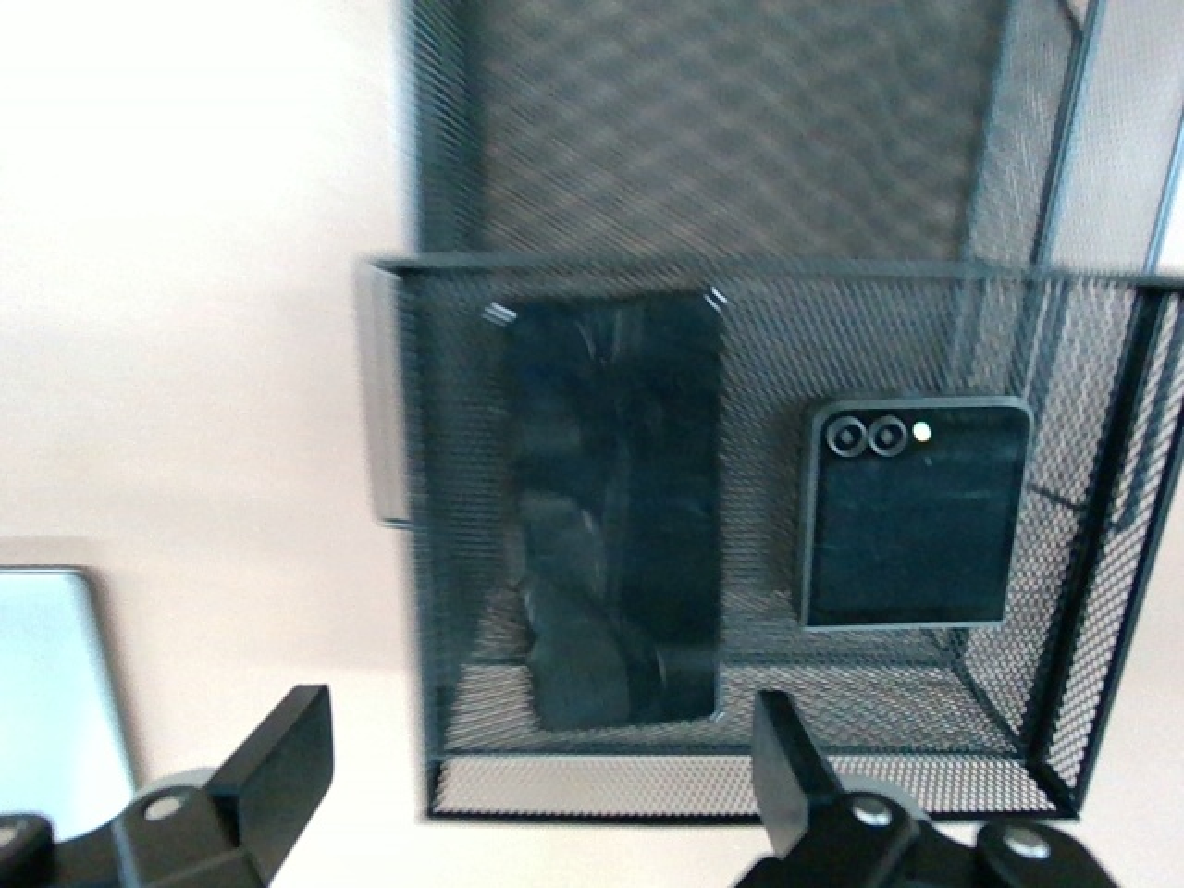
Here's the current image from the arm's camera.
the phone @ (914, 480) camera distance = 231mm.
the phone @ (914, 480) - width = 71mm.
